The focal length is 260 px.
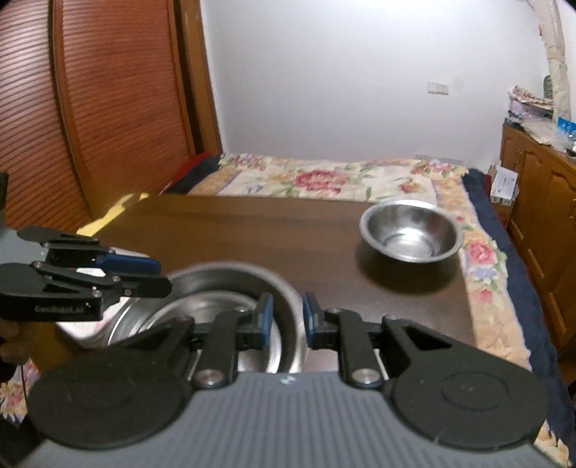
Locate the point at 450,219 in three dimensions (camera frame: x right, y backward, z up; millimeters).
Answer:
(210, -301, 24)

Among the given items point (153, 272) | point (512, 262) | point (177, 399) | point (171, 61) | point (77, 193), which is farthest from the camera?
point (171, 61)

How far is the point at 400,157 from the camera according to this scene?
1.993 m

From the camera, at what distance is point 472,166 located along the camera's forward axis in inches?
69.91

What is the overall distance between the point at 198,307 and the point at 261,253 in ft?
0.536

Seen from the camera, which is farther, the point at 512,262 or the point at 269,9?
the point at 269,9

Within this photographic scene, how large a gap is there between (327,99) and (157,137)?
1.392 m

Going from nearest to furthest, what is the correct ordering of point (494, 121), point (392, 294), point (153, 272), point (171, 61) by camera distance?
point (153, 272), point (392, 294), point (171, 61), point (494, 121)

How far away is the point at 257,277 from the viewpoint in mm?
194

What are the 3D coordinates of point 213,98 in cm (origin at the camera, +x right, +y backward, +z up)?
(-73.5, -222.1, 132.8)

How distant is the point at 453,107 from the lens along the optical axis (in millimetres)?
1594

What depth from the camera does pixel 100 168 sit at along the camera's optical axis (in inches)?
34.02

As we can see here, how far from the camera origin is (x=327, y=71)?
1793 millimetres

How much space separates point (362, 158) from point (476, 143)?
3.311 feet

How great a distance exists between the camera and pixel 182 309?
0.663 ft

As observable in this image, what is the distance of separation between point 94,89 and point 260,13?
1.651m

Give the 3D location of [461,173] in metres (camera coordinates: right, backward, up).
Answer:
(0.864, -1.107, 0.320)

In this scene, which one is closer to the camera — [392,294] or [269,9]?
[392,294]

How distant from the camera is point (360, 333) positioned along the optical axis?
0.263 ft

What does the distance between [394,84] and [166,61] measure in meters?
1.600

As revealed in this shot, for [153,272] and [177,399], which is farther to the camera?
[153,272]

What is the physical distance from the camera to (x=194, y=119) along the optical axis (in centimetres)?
134.1

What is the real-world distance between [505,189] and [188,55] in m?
2.228
